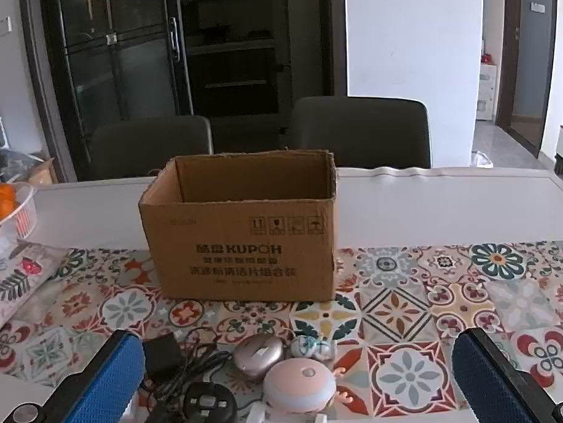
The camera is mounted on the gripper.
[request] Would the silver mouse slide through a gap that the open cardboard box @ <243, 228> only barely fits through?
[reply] Yes.
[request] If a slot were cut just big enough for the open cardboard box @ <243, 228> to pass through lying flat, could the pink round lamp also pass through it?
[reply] Yes.
